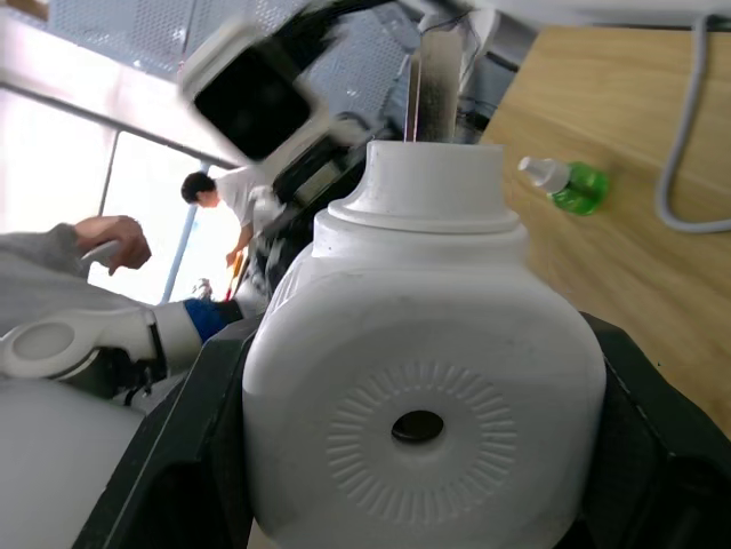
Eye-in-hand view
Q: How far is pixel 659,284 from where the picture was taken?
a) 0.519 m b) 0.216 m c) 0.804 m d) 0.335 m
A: d) 0.335 m
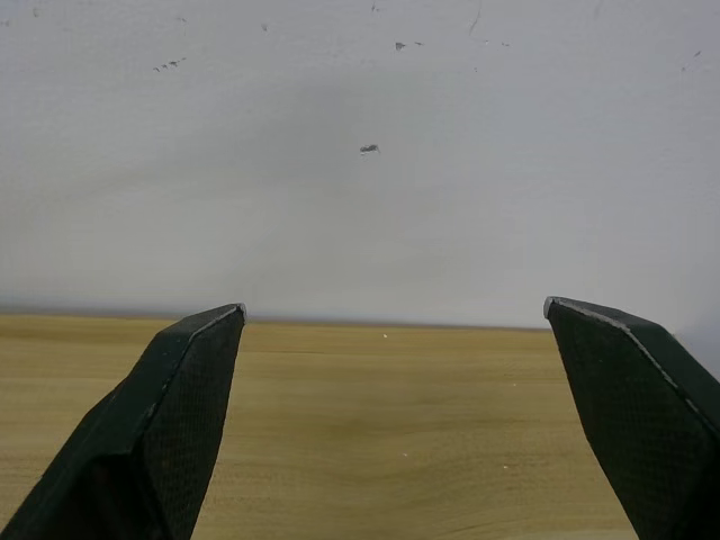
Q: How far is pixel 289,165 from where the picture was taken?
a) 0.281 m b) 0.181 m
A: b) 0.181 m
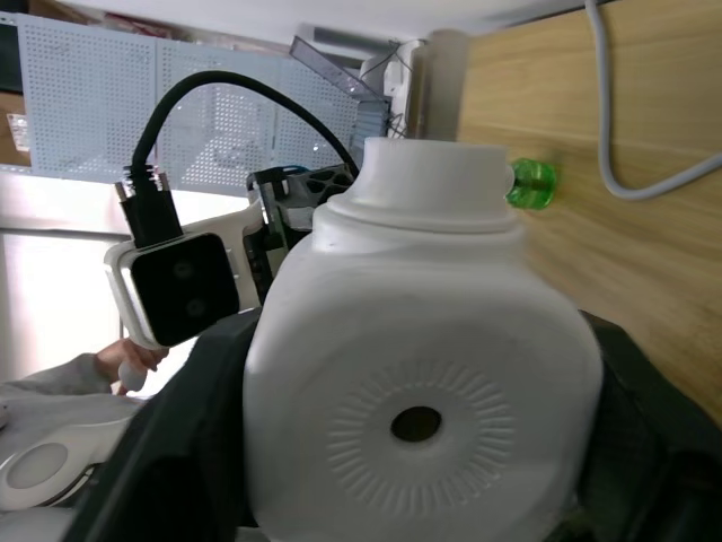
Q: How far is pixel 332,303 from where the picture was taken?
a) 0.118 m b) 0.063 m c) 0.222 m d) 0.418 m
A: b) 0.063 m
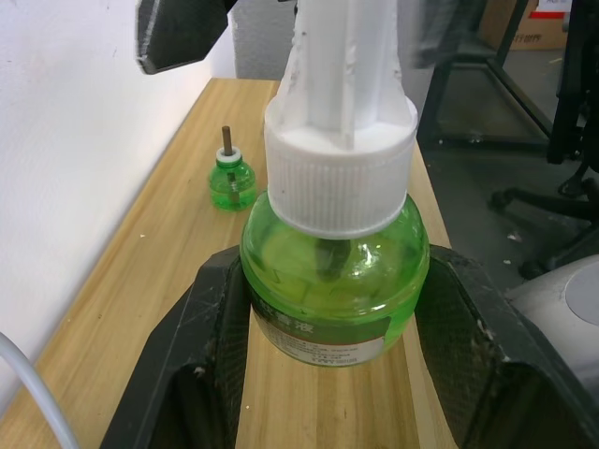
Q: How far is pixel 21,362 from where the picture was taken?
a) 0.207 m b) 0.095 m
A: a) 0.207 m
